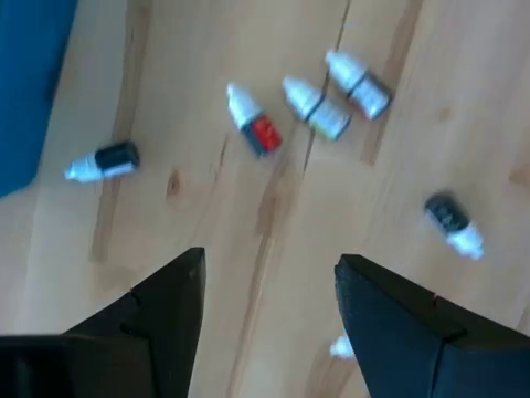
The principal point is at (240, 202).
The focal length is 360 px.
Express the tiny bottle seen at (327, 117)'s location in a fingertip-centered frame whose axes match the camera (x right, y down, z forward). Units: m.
0.042, -0.070, 0.106

